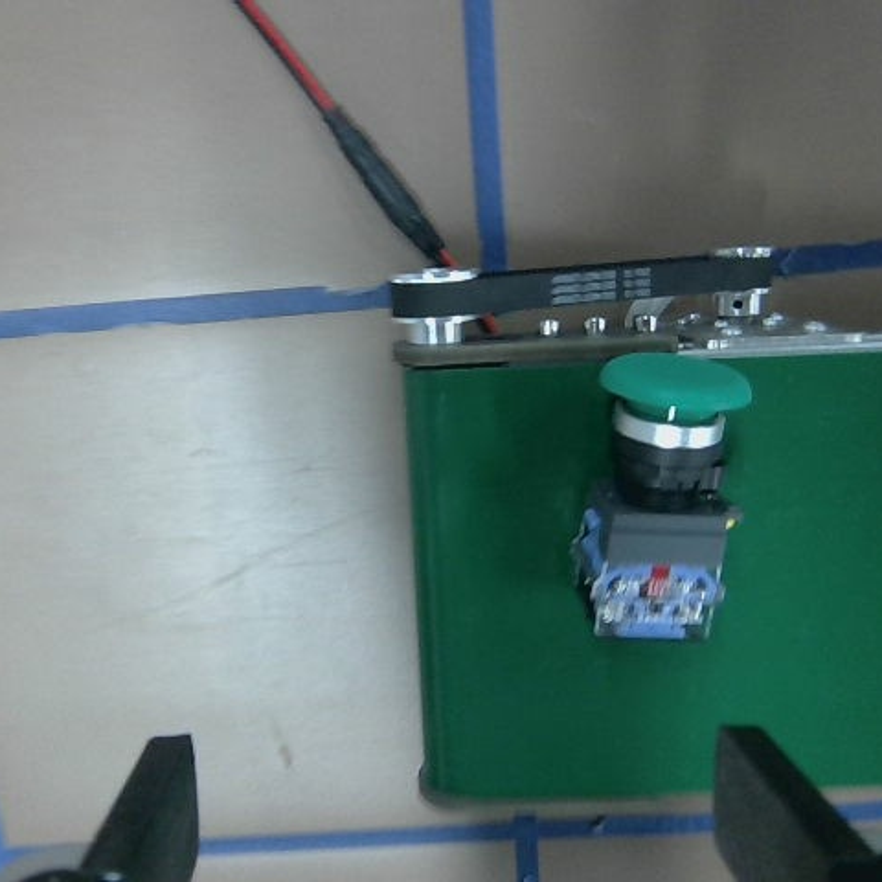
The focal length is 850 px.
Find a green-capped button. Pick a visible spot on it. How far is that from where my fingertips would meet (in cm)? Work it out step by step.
Where the fingertips would meet: at (447, 749), depth ≈ 16.0 cm
Green-capped button: at (664, 386), depth ≈ 22.9 cm
Forward = object depth − fingertip depth = 22.9 − 16.0 = 6.9 cm
Right of the fingertips ≈ 6.4 cm
Down from the fingertips ≈ -7.3 cm
Distance = √(forward² + right² + down²) = √(6.9² + 6.4² + (-7.3)²) = 11.9 cm
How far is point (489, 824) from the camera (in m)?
0.376
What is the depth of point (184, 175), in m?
0.305
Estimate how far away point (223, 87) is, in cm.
29.6
